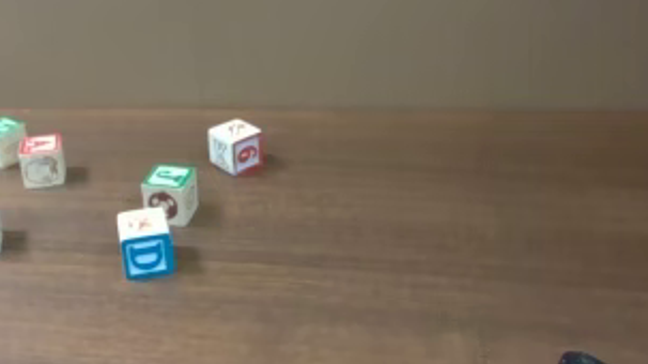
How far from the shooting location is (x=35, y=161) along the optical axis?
0.493m

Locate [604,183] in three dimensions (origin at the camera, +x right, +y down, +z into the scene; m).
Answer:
(0.195, -0.001, 0.528)

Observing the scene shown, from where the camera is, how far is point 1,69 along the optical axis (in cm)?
61.6

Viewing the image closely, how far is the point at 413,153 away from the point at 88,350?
301 mm

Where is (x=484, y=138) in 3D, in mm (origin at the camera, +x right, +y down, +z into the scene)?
(126, -37, 586)

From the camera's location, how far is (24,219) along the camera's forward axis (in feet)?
1.538

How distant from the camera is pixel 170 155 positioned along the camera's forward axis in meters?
0.553

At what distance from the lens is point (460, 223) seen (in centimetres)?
47.8

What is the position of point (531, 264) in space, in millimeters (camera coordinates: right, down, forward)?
(120, 48, 441)

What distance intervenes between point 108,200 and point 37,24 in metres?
0.214

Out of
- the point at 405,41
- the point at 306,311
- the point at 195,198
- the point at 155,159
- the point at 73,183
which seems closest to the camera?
the point at 306,311

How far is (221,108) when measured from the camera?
2.078ft

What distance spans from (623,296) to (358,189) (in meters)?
0.179

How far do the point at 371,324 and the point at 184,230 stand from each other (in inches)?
5.69

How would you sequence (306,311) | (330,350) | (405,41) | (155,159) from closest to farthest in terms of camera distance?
1. (330,350)
2. (306,311)
3. (155,159)
4. (405,41)

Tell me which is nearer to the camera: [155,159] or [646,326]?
[646,326]

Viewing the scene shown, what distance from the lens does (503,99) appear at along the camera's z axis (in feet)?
2.076

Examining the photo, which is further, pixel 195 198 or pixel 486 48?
pixel 486 48

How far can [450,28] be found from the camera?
1.967ft

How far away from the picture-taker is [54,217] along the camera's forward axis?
470mm

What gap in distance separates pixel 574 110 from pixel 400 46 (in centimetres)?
16.1

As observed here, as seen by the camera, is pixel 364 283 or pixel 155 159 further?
pixel 155 159

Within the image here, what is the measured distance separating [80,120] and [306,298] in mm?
318
